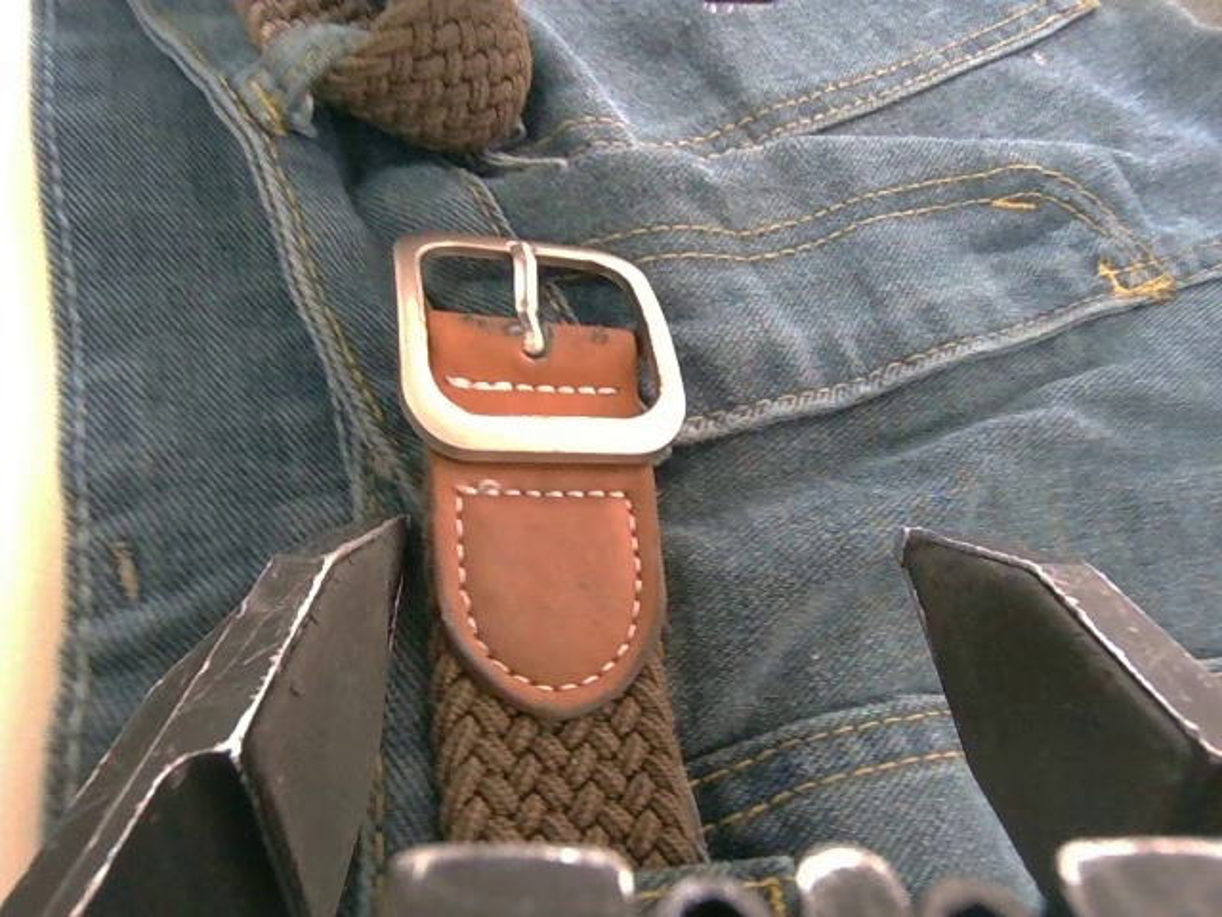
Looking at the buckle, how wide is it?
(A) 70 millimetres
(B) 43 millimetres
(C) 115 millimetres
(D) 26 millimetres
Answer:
B
